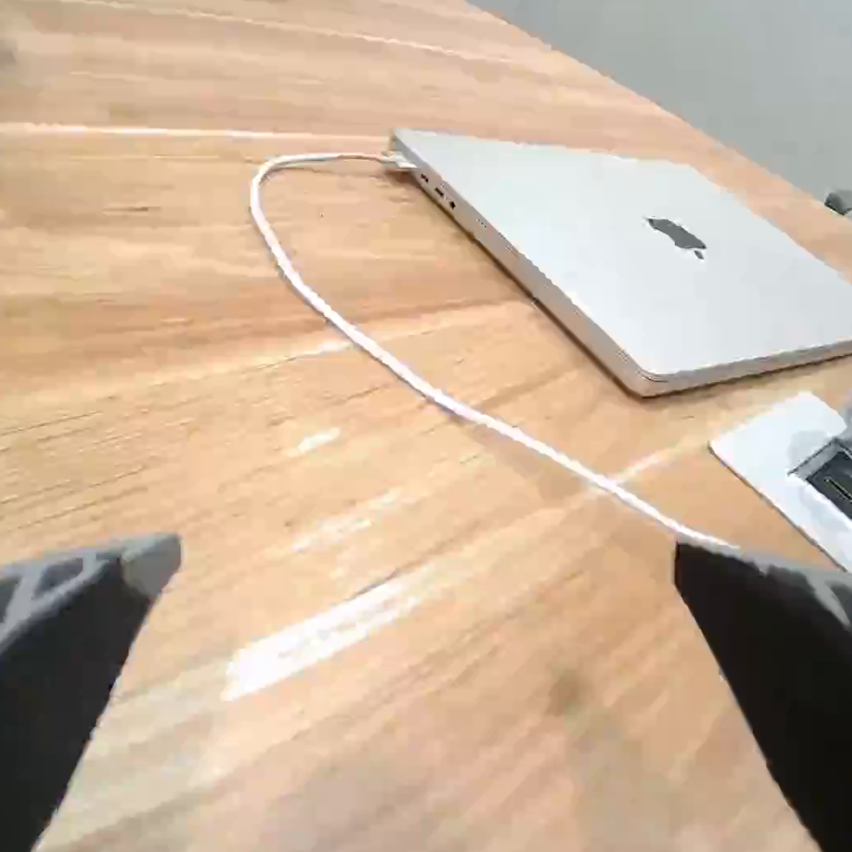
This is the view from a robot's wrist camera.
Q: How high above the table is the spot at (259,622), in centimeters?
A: It's 0.0 cm up.
